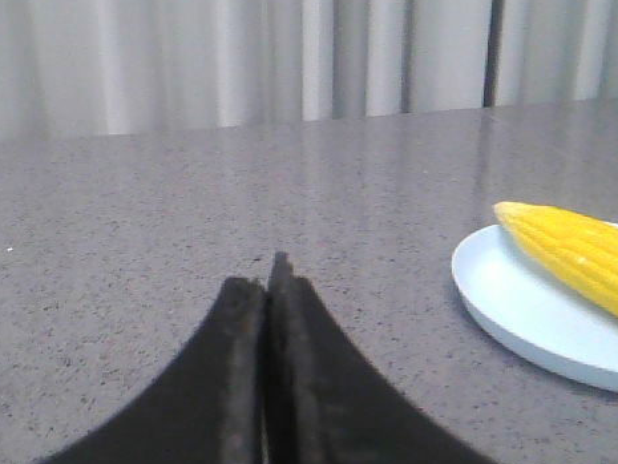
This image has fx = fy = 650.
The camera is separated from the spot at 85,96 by 0.739 m.
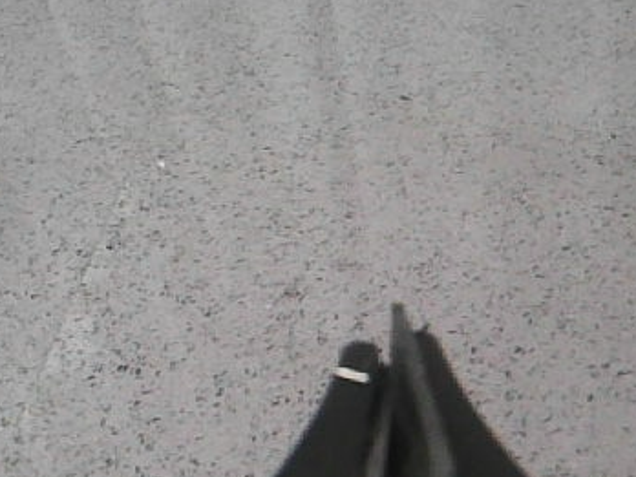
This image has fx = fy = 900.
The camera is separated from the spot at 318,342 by 0.318 m.
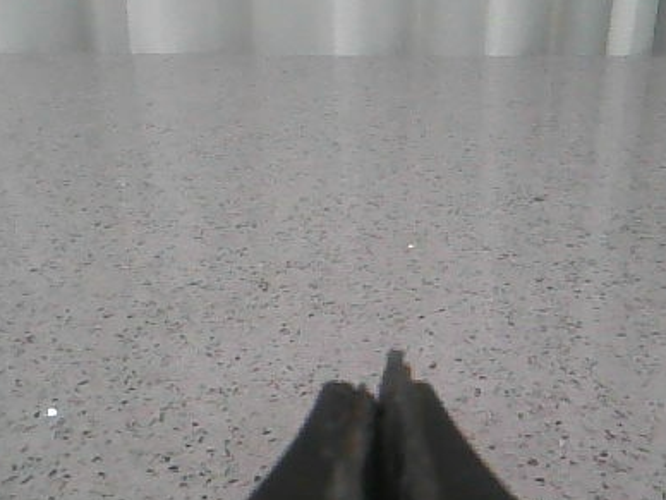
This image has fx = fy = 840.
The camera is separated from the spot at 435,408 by 0.109 m.
